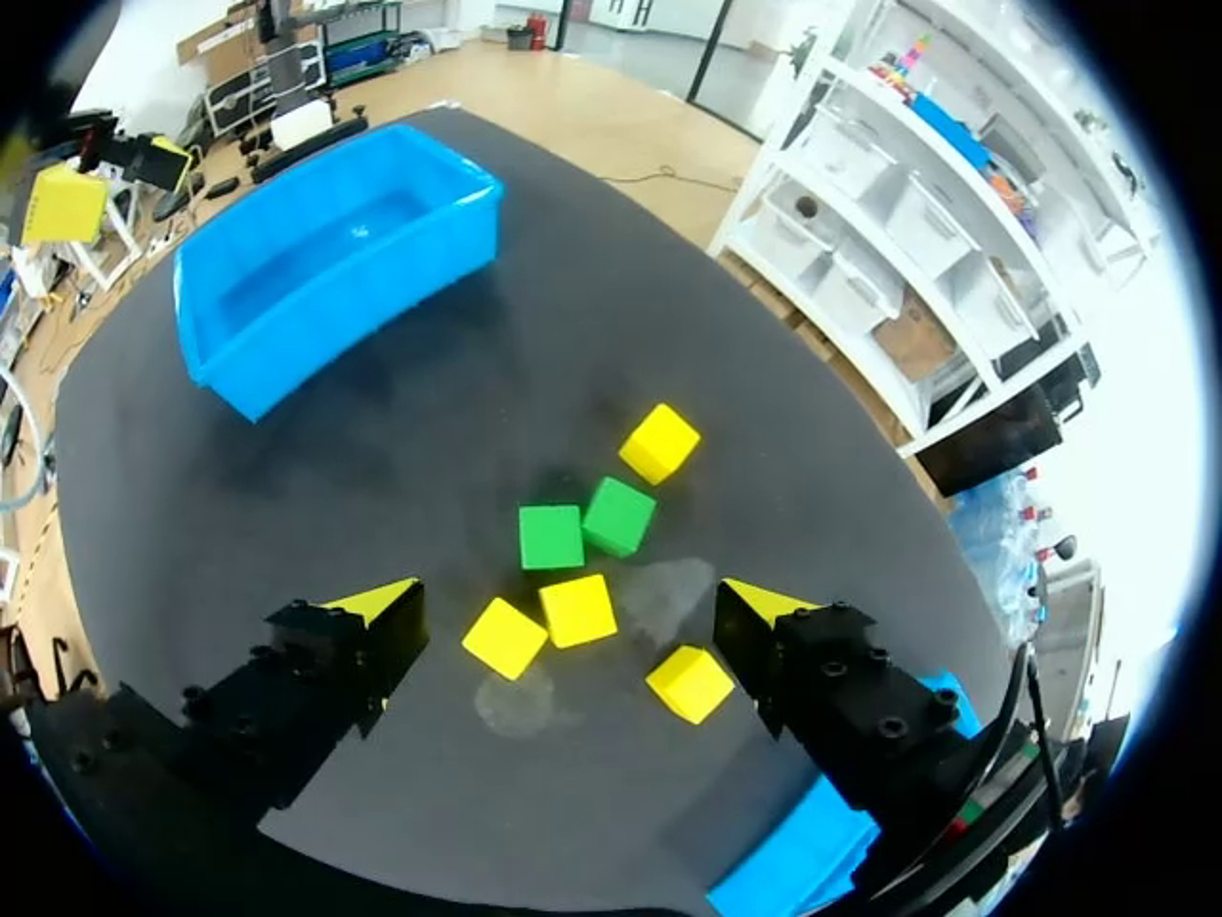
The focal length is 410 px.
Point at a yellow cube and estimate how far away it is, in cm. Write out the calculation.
Position in the image: (663, 440)
Endpoints: (637, 470), (683, 419)
Apparent span = √((683 − 637)² + (470 − 419)²) = 69 px
Real span ≈ 4.0 cm
Depth = focal length × real span / apparent span = 410 × 4.0 / 69 = 23.8 cm
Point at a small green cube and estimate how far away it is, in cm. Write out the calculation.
Position in the image: (617, 516)
Endpoints: (590, 505), (643, 532)
Apparent span = √((643 − 590)² + (532 − 505)²) = 59 px
Real span ≈ 3.0 cm
Depth = focal length × real span / apparent span = 410 × 3.0 / 59 = 20.8 cm
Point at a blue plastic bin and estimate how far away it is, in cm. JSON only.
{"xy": [379, 220], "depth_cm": 28.2}
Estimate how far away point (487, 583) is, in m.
0.20
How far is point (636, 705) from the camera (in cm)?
19.0
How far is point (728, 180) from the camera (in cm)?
170.3
